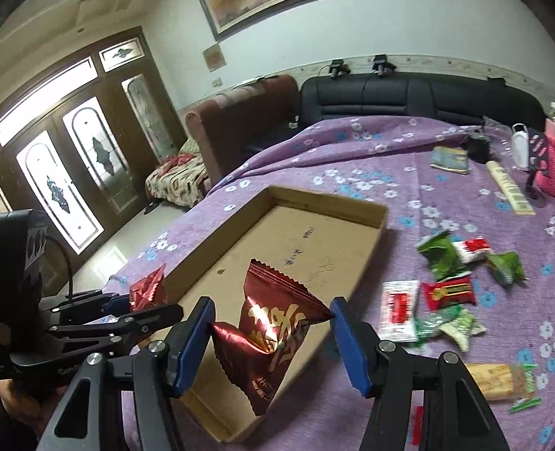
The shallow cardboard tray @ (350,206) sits 294 millimetres from the camera.
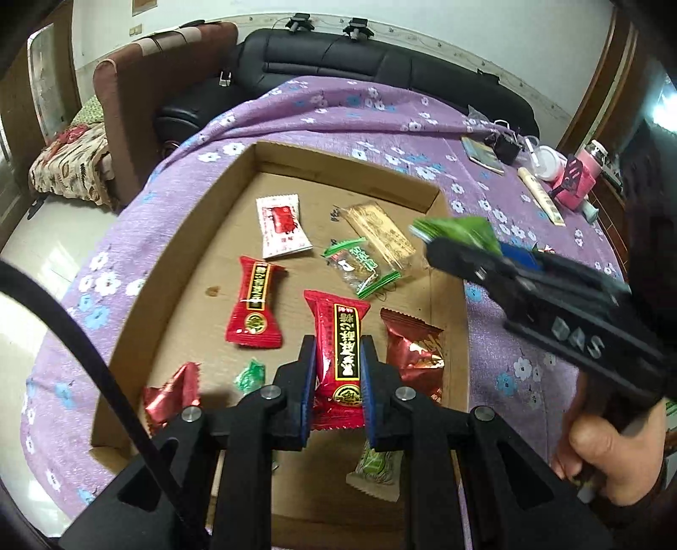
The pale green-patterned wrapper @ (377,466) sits 113 millimetres from the camera.
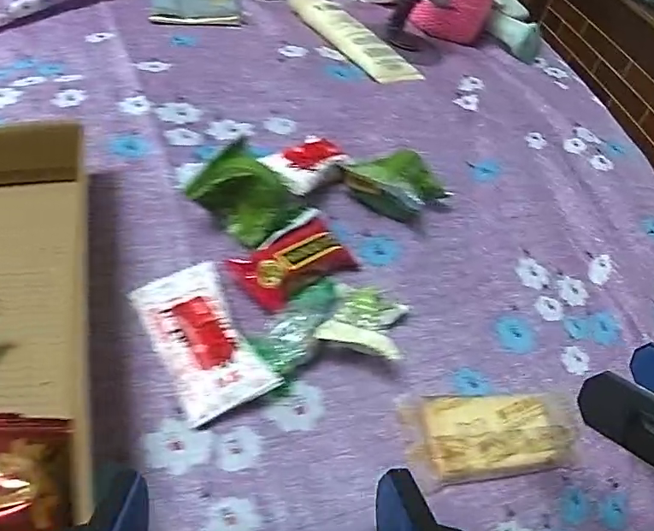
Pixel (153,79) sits 327 millimetres from the camera.
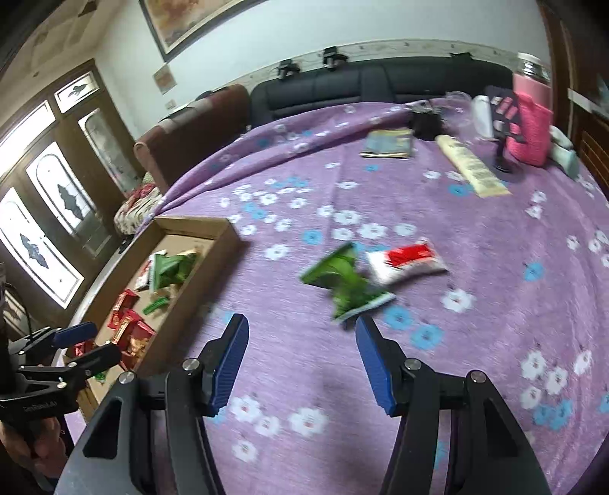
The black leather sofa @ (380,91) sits 977 millimetres from the camera.
